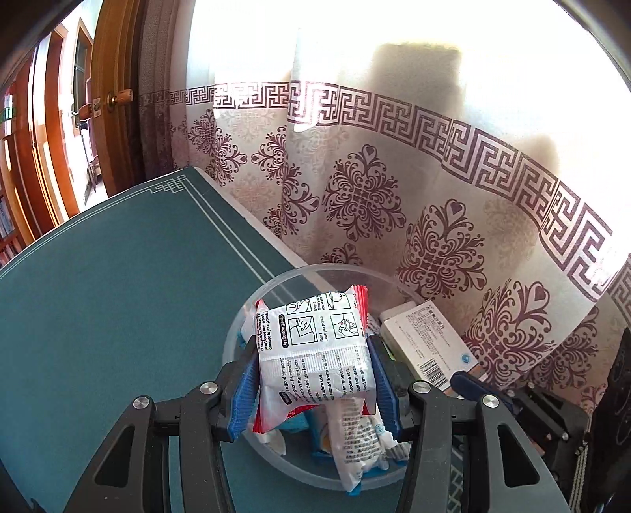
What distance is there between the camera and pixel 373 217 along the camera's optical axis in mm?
321

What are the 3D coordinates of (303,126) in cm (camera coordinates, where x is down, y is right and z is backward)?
(-15.3, -1.4, -21.2)

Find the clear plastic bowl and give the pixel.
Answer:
[252, 312]

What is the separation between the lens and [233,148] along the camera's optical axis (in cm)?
36.4

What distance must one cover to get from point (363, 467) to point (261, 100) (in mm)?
468

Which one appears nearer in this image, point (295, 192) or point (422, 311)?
point (422, 311)

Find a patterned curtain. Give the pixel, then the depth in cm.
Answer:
(434, 217), 20.6 cm

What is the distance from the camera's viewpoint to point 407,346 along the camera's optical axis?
7.46 inches

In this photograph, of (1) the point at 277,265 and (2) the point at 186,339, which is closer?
(2) the point at 186,339

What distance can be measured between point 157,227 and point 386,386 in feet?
1.247

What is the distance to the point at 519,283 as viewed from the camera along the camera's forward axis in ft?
0.466

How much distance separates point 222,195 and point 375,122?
11.34 inches

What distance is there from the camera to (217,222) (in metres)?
0.342

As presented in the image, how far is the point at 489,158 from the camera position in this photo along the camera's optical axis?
143 mm

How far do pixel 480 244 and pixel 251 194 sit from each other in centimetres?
39.3

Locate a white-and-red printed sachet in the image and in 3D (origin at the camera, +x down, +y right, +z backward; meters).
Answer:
(315, 379), at (0.039, -0.001, -0.089)

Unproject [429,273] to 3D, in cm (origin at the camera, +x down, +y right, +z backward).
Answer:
(-0.4, 12.0, -24.3)

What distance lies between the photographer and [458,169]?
16.4cm

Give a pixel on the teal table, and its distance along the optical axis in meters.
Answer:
(118,296), 0.224 meters

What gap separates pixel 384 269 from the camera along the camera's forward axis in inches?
13.46

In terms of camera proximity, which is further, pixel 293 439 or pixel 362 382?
pixel 293 439
